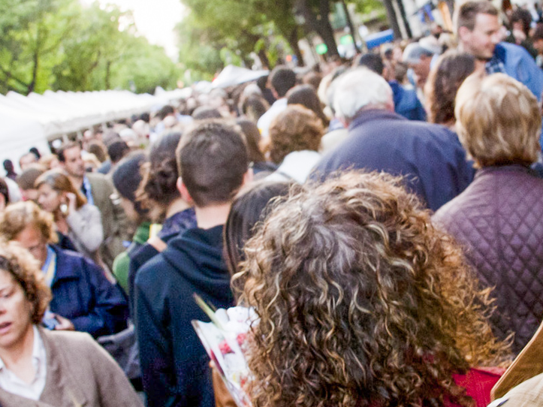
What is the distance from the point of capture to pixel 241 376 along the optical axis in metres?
2.25

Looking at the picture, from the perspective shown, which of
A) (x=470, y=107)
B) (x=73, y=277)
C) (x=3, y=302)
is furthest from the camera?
(x=73, y=277)

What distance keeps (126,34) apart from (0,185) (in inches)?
1598

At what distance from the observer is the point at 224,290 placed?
9.85ft

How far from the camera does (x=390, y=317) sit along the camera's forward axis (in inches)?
64.8

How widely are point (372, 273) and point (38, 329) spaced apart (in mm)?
2285

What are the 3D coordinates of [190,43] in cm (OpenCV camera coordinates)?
(-579, -1150, 5218)

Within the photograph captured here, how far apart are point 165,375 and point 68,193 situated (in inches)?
144

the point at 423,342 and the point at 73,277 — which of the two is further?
the point at 73,277

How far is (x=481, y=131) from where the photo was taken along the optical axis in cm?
290

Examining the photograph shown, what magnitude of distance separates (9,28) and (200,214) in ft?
94.0

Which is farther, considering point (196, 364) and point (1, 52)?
point (1, 52)

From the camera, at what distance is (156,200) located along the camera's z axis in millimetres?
4311

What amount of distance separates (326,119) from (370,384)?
6208 mm

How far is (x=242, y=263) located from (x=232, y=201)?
106 centimetres

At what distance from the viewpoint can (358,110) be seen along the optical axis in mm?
4472

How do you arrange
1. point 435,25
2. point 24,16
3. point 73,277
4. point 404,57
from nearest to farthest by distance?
point 73,277 → point 404,57 → point 435,25 → point 24,16

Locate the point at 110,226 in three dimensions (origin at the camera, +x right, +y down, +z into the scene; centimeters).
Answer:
(-160, 23, 734)

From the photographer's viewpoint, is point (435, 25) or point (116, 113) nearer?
point (435, 25)

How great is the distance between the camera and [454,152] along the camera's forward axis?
163 inches

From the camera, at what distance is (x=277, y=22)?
115ft

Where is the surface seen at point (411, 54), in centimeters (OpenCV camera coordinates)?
(142, -151, 727)

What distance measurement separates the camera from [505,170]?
2.85 metres
